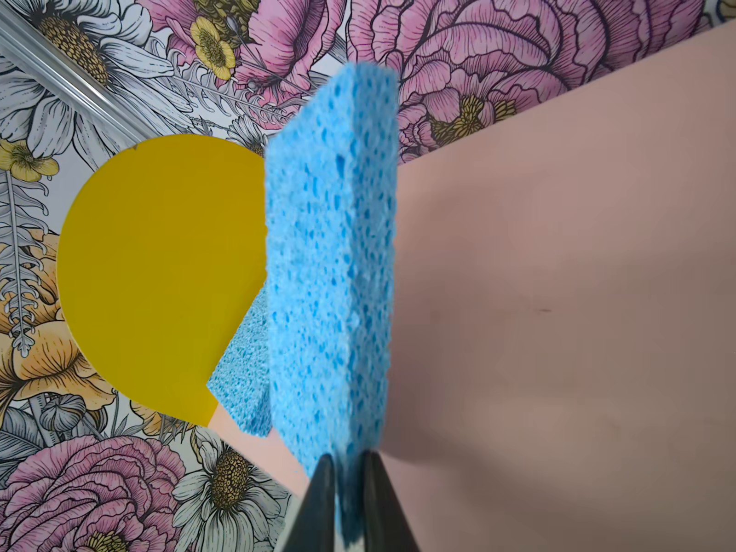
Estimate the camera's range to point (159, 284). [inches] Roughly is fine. approx. 8 inches
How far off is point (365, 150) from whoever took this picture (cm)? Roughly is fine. approx. 8 centimetres
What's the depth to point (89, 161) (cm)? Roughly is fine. approx. 49 centimetres
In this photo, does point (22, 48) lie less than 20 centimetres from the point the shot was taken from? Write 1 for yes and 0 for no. 0
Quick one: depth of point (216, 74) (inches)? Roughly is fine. approx. 16 inches
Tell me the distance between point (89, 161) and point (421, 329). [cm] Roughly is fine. approx. 63 centimetres
